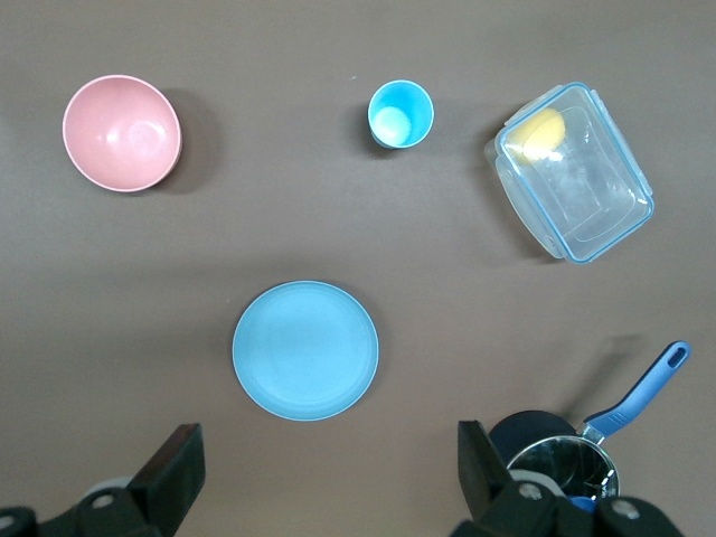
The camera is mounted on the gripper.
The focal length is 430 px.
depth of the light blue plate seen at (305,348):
62 cm.
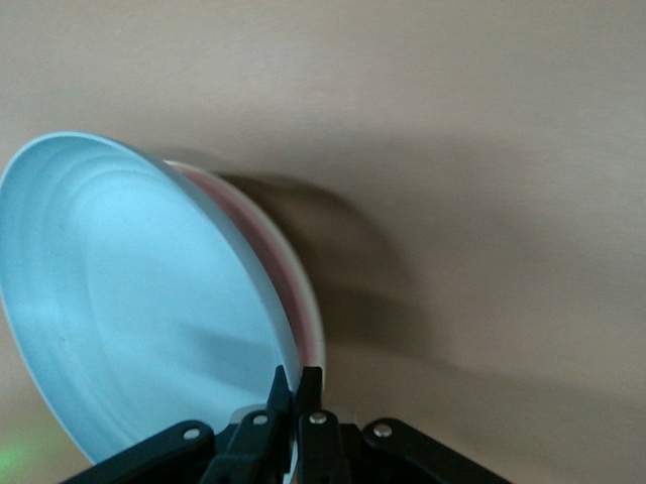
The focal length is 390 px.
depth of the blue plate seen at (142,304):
18 cm.
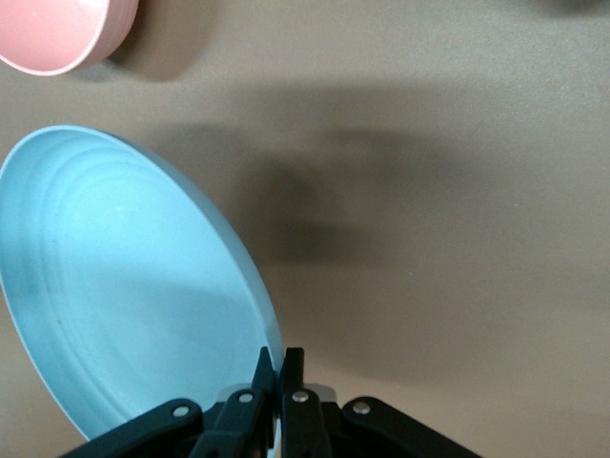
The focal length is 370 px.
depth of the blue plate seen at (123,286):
18 cm.
